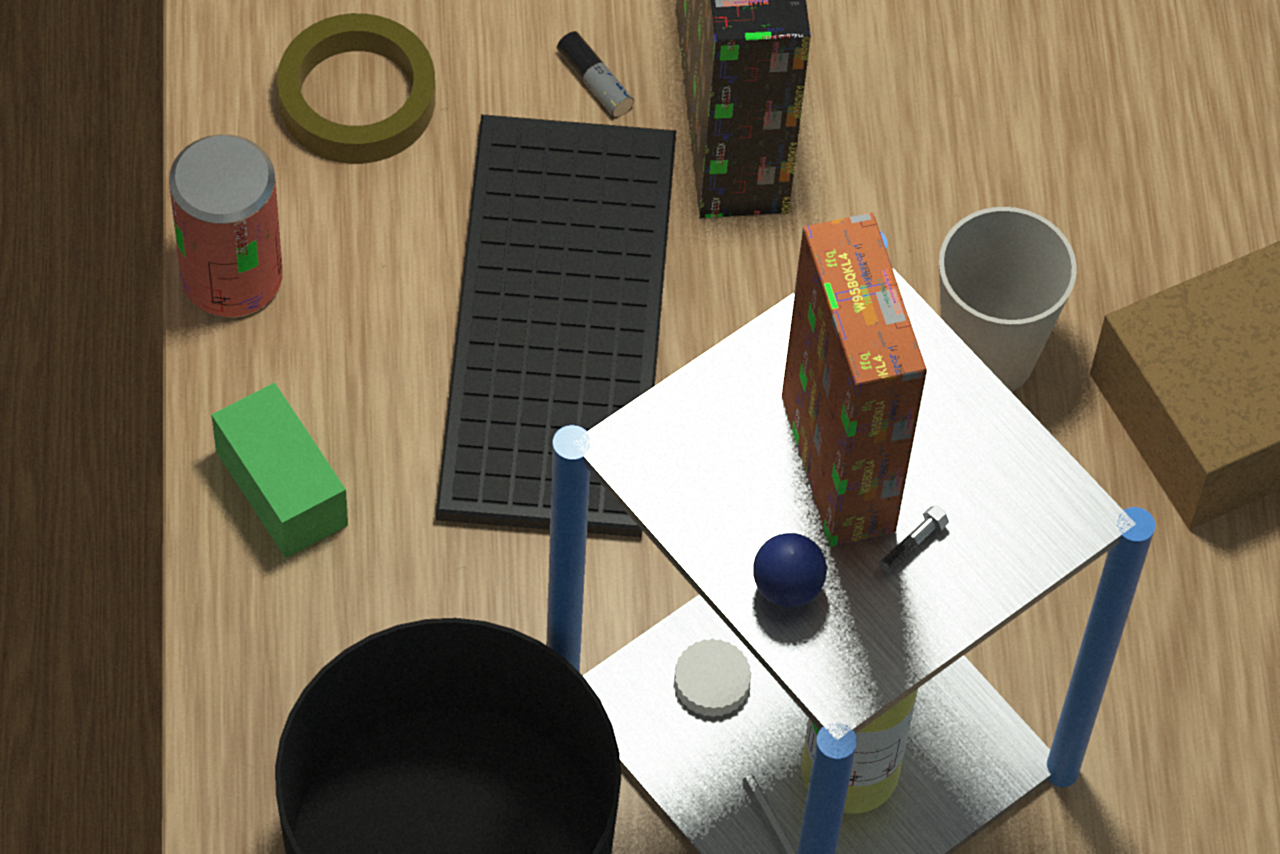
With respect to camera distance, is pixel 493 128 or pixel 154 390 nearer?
pixel 493 128

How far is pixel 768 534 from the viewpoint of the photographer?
2.195 metres

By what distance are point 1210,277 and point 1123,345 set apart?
0.077m

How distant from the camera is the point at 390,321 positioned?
262.7 cm

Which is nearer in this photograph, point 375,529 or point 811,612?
point 811,612

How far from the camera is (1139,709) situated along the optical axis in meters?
2.509

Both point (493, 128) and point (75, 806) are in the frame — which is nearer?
point (493, 128)

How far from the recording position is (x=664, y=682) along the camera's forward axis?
2496 millimetres

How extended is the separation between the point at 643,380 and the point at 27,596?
1.128 meters

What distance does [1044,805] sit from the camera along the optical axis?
8.120ft

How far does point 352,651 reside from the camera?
7.820ft

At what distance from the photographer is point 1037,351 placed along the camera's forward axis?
2.575 metres

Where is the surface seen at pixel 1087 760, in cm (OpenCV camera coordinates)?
(27.4, 20.4, 249.1)

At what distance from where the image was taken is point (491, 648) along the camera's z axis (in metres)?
2.415

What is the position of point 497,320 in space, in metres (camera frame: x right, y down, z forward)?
(-0.092, -0.068, 2.614)

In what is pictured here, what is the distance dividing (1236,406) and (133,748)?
1.296 meters

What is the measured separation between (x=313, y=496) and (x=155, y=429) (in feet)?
3.850
